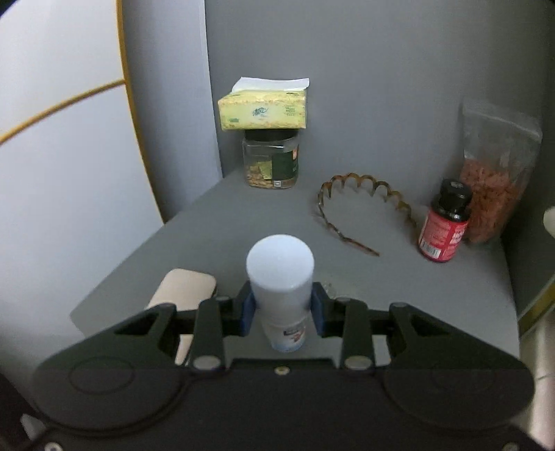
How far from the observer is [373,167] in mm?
441

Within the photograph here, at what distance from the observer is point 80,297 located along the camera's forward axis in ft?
1.195

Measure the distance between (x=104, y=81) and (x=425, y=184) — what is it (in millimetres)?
586

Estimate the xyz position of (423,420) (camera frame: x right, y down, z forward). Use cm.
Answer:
(2.8, 3.7, 3.2)

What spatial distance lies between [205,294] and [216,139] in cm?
39.6

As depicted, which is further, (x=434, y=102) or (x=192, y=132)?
(x=192, y=132)

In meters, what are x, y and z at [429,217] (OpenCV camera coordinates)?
(0.191, -0.007, 0.284)

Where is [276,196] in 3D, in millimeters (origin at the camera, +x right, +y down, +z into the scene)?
(0, -45, 438)

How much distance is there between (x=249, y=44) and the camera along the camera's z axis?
0.412m

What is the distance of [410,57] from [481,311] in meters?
0.375

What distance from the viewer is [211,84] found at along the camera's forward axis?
1.614 ft

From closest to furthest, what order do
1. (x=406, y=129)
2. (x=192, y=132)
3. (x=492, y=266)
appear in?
(x=492, y=266) < (x=406, y=129) < (x=192, y=132)

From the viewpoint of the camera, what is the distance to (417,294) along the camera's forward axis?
0.848ft

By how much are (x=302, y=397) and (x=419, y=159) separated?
0.447 m

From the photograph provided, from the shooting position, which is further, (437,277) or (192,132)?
(192,132)

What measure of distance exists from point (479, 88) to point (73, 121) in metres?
0.635

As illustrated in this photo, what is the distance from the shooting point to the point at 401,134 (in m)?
0.383

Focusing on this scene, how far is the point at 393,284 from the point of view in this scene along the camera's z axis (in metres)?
0.274

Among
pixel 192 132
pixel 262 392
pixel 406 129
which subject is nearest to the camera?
pixel 262 392

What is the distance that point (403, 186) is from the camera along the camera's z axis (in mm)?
429

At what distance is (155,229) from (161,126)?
28.8cm

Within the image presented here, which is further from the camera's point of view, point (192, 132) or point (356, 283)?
point (192, 132)

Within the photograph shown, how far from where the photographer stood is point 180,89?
50.4 cm
